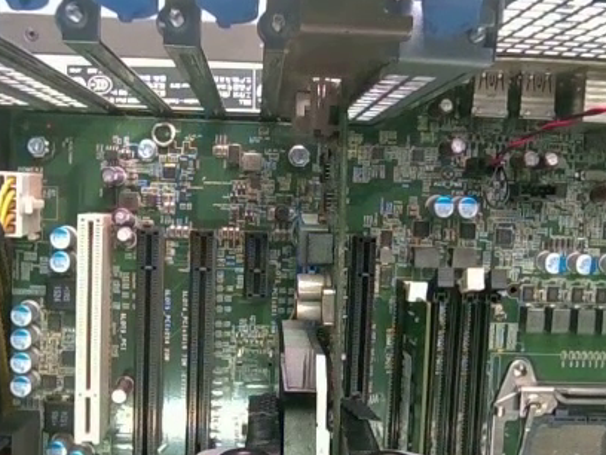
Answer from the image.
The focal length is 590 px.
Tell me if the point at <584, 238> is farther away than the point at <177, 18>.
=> Yes.
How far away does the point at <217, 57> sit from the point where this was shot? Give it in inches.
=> Maybe 5.3 inches.
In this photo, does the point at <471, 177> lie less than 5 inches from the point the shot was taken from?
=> No.
